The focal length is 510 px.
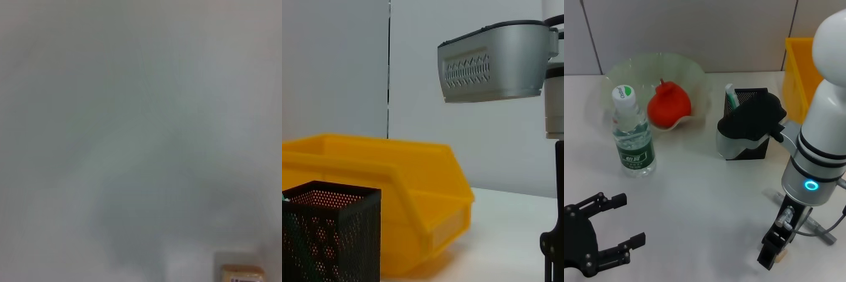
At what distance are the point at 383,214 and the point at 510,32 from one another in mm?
264

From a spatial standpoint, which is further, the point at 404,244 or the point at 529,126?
the point at 529,126

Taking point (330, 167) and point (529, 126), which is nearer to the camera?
point (330, 167)

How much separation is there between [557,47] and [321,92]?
0.50m

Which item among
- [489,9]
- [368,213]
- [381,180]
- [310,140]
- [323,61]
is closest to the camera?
[368,213]

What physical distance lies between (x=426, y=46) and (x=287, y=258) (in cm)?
58.0

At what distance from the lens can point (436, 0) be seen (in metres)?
0.88

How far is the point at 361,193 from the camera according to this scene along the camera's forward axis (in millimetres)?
443

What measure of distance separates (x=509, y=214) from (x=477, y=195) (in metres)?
0.10

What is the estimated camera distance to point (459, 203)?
23.12 inches

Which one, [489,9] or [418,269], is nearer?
[418,269]

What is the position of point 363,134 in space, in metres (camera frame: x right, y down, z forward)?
(-0.103, -0.012, 0.880)

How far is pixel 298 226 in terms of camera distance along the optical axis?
0.39 m

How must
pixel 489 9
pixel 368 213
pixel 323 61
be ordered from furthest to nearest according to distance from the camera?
pixel 489 9 > pixel 323 61 > pixel 368 213

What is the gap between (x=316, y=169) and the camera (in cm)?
52.4

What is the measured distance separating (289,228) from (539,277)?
10.85 inches

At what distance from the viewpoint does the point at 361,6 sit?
832 millimetres

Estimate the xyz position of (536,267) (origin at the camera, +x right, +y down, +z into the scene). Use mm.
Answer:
(121, 136, 562)

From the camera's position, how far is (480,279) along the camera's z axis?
52.8 centimetres

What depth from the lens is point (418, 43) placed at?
908 mm

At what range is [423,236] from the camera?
0.49 metres

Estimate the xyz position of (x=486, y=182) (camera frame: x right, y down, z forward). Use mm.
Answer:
(112, 74, 912)

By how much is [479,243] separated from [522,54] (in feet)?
1.24
